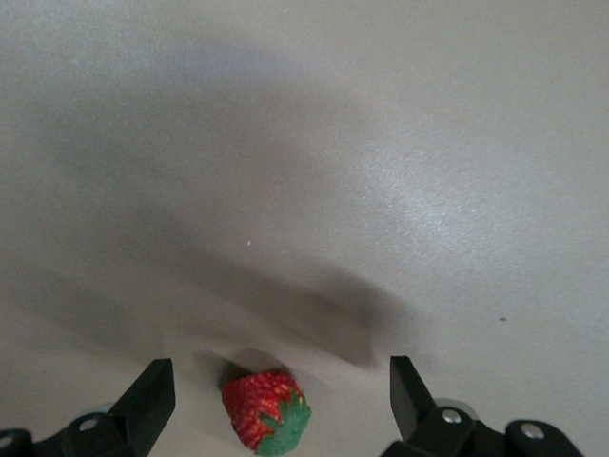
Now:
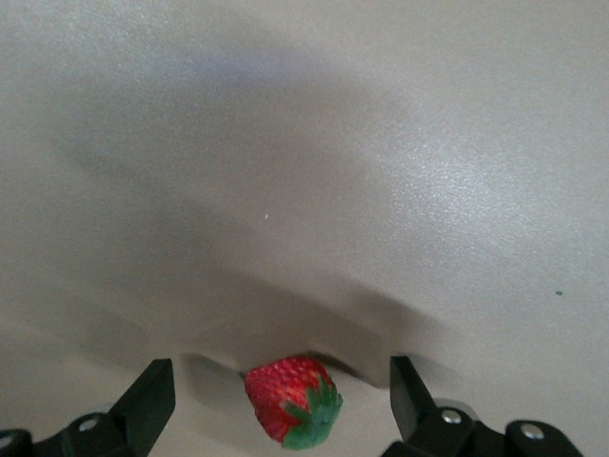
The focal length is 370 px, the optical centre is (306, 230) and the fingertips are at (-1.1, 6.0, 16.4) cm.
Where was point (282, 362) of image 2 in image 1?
[257, 376]
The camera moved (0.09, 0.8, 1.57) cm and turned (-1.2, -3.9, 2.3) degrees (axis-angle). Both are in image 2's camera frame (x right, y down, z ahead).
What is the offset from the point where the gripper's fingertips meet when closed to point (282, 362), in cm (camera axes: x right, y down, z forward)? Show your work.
In image 1: (257, 376)
Lens distortion: small
Corrected for the turn = (257, 376) rotated by (1.2, 3.9, -2.3) degrees = (288, 368)
Parallax in x = 288 - 282 = 6 px, too small to triangulate
Depth ≈ 14.0 cm
Right of the camera = (x - centre x) * depth / focal length = (282 - 306) * 14.0 / 370 = -0.9 cm
Down from the camera = (y - centre y) * depth / focal length = (362 - 230) * 14.0 / 370 = 5.0 cm
Offset = (right, down, depth) - fingertips = (-0.9, 5.0, 14.0) - (-1.1, 6.0, 16.4) = (0.2, -1.0, -2.4) cm
Between the fingers? maybe
